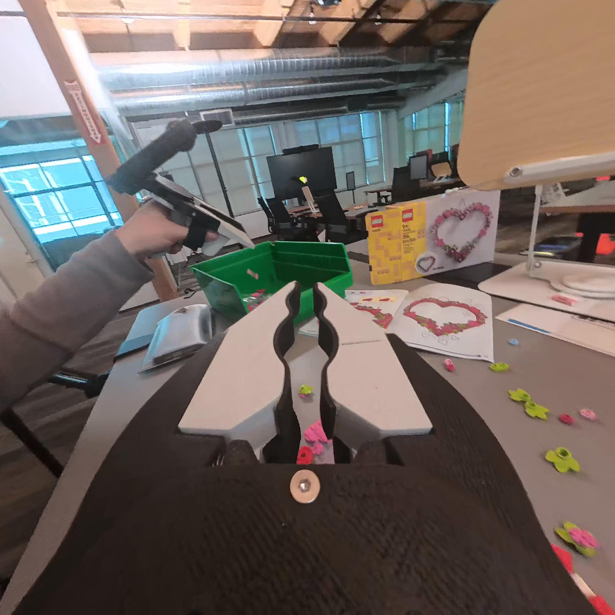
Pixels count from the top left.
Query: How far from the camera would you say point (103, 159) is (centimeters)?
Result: Roughly 228.9 centimeters.
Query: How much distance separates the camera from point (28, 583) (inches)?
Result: I'd say 6.8 inches.
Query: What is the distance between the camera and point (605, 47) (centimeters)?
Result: Looks like 27.8 centimeters.
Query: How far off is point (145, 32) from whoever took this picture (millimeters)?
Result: It's roughly 3583 millimeters from the lens.
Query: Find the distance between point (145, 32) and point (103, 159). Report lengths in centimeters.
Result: Close to 285.4 centimeters.
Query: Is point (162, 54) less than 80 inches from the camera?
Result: No
